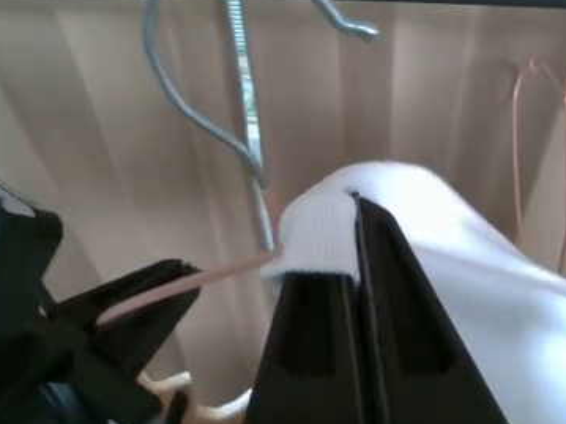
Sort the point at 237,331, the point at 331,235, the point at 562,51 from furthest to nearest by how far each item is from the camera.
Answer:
the point at 237,331 > the point at 562,51 > the point at 331,235

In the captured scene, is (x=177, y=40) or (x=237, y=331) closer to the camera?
(x=177, y=40)

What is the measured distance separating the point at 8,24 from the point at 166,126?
8.58 inches

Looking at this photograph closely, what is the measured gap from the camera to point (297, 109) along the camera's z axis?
66.8 centimetres

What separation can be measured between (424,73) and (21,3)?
0.48m

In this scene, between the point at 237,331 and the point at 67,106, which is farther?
the point at 237,331

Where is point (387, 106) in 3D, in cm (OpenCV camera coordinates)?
(13.1, -13.2, 63.7)

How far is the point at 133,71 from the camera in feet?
2.17

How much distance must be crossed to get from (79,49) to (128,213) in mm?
293

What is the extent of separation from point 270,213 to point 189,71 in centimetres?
26.0

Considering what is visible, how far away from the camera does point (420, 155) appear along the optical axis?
677mm

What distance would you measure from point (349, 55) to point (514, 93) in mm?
198

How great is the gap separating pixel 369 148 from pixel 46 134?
46.3 cm

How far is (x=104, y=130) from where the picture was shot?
0.75 metres

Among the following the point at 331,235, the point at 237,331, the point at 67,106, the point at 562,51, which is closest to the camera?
the point at 331,235

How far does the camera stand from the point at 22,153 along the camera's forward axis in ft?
2.59

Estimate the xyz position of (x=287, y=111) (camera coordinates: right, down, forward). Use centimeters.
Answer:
(0.7, -13.1, 67.3)

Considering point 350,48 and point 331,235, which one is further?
point 350,48

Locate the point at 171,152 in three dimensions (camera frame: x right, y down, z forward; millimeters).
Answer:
(-158, -85, 739)

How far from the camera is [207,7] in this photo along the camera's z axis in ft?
1.93

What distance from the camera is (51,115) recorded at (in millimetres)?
732

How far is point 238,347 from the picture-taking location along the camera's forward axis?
3.668 feet

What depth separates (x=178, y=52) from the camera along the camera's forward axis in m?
0.62
